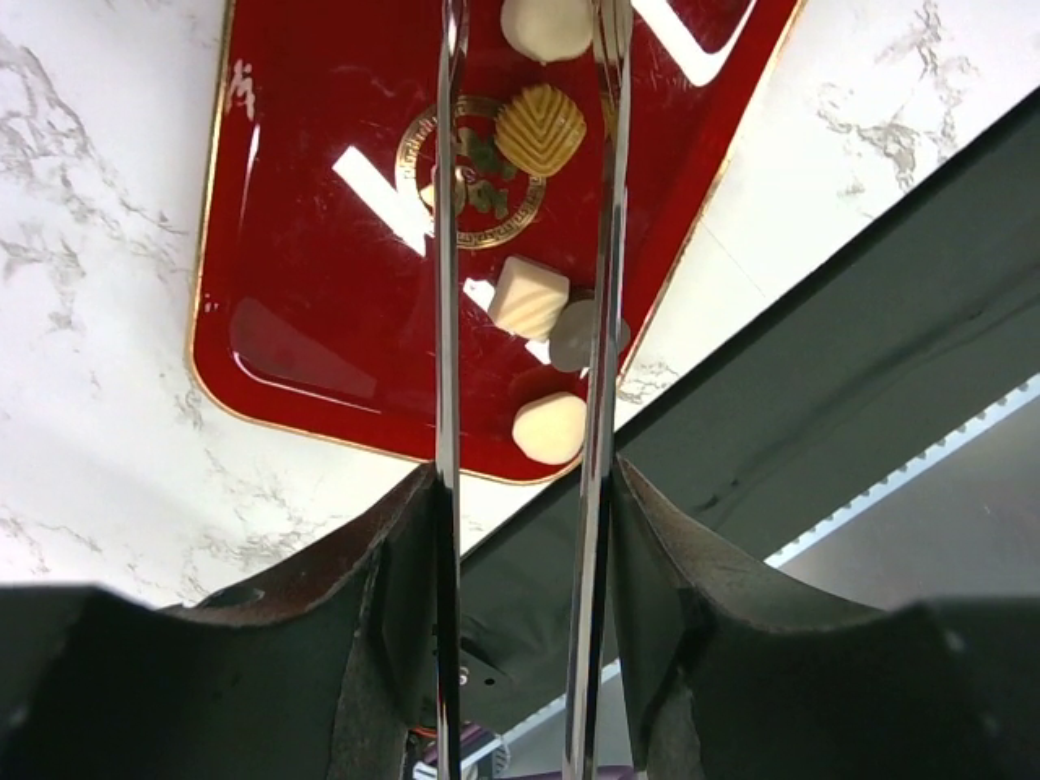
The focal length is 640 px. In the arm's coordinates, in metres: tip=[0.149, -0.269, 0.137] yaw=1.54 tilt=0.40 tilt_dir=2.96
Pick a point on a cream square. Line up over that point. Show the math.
Cream square: pixel (528, 296)
Going straight down, the gripper lands at: (507, 307)
Error right in the image ≈ 0.008 m
Error up in the image ≈ 0.005 m
Image right, in the arm's axes = (cos(yaw), sin(yaw)) = (cos(1.54), sin(1.54)) = (0.031, 1.000)
Image up, in the arm's axes = (-sin(yaw), cos(yaw)) = (-1.000, 0.031)
Move = error right · image right + error up · image up = 0.008 · (0.031, 1.000) + 0.005 · (-1.000, 0.031) = (-0.005, 0.008) m
Goal = tip + move = (0.149, -0.269) + (-0.005, 0.008) = (0.144, -0.261) m
Length of the move = √((-0.005)² + 0.008²) = 0.009 m
Already lined up (within 0.02 m)? 0.009 < 0.02, so yes
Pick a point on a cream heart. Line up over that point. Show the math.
Cream heart: pixel (551, 426)
Going straight down, the gripper lands at: (507, 307)
Error right in the image ≈ 0.018 m
Error up in the image ≈ -0.053 m
Image right, in the arm's axes = (cos(yaw), sin(yaw)) = (cos(1.54), sin(1.54)) = (0.031, 1.000)
Image up, in the arm's axes = (-sin(yaw), cos(yaw)) = (-1.000, 0.031)
Move = error right · image right + error up · image up = 0.018 · (0.031, 1.000) + (-0.053) · (-1.000, 0.031) = (0.054, 0.016) m
Goal = tip + move = (0.149, -0.269) + (0.054, 0.016) = (0.203, -0.253) m
Length of the move = √(0.054² + 0.016²) = 0.056 m
Already lined up (within 0.02 m)? 0.056 ≥ 0.02, so no
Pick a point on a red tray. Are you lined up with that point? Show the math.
Red tray: pixel (311, 244)
Going straight down, the gripper lands at: (507, 307)
Error right in the image ≈ -0.075 m
Error up in the image ≈ 0.024 m
Image right, in the arm's axes = (cos(yaw), sin(yaw)) = (cos(1.54), sin(1.54)) = (0.031, 1.000)
Image up, in the arm's axes = (-sin(yaw), cos(yaw)) = (-1.000, 0.031)
Move = error right · image right + error up · image up = -0.075 · (0.031, 1.000) + 0.024 · (-1.000, 0.031) = (-0.026, -0.074) m
Goal = tip + move = (0.149, -0.269) + (-0.026, -0.074) = (0.123, -0.343) m
Length of the move = √((-0.026)² + (-0.074)²) = 0.078 m
Lined up (within 0.02 m)? 0.078 ≥ 0.02, so no
